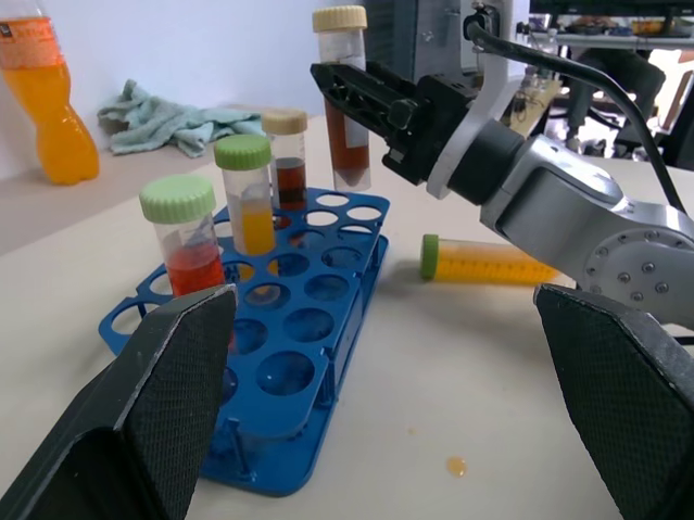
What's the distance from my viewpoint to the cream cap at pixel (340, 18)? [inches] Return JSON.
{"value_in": 10.2}
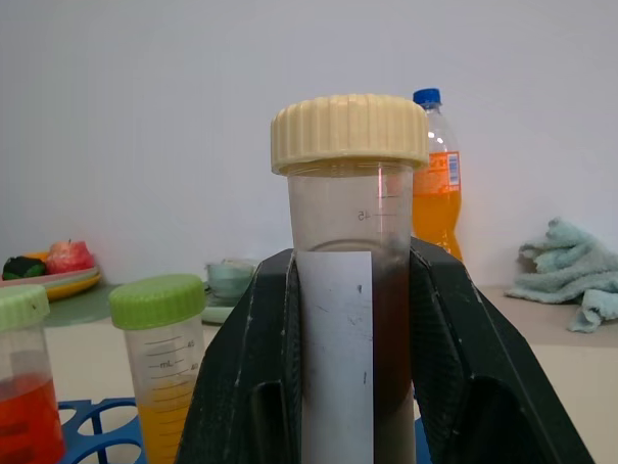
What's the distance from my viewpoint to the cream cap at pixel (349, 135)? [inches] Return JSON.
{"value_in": 2.8}
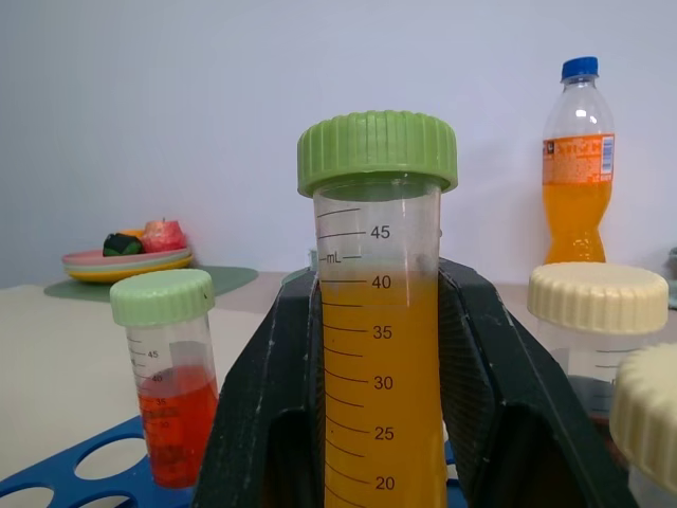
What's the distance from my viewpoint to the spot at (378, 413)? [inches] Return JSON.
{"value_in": 3.2}
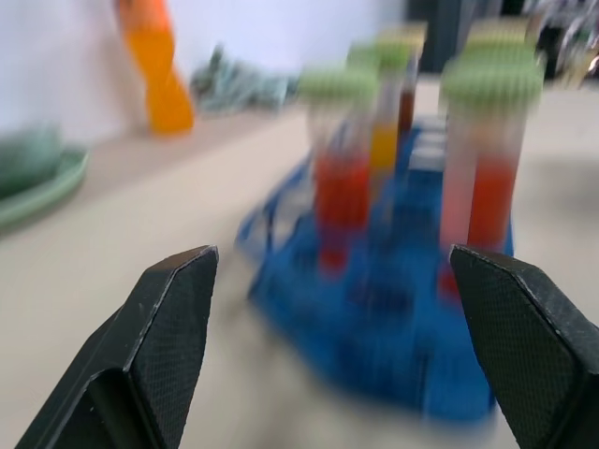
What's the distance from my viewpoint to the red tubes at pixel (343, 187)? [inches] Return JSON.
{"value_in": 7.0}
